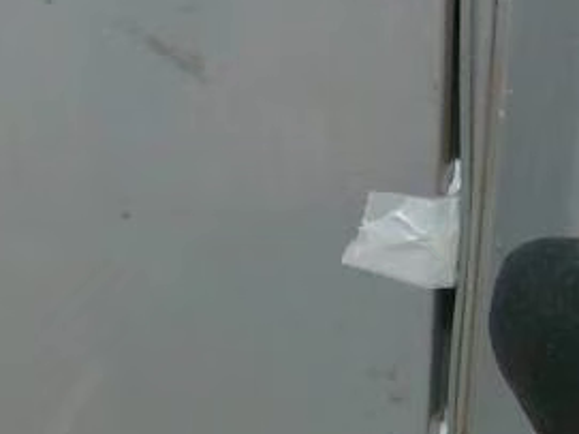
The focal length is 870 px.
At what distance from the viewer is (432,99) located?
0.266m

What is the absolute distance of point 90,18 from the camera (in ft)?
1.015

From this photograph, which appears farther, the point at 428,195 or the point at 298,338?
the point at 298,338

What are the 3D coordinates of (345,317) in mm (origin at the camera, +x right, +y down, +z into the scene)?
(20, 38, 337)

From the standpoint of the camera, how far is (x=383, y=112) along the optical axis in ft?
0.901

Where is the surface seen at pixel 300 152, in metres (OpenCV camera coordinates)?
(0.003, -0.022, 0.300)

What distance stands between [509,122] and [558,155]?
17 millimetres

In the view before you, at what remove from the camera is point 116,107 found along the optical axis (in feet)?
1.083

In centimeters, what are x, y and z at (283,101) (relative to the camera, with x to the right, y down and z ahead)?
(-0.3, -3.8, 29.0)

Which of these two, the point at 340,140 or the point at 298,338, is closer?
the point at 340,140

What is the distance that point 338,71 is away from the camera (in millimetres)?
273

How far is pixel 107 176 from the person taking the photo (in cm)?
35.7

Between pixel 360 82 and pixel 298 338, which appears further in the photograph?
pixel 298 338

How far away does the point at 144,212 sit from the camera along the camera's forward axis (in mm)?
359

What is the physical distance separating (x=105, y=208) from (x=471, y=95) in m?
0.170

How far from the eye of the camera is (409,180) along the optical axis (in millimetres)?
287

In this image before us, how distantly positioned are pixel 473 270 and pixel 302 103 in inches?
3.22

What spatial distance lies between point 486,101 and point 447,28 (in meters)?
0.027

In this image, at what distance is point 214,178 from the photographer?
0.327m

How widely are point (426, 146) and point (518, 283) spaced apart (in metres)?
0.177
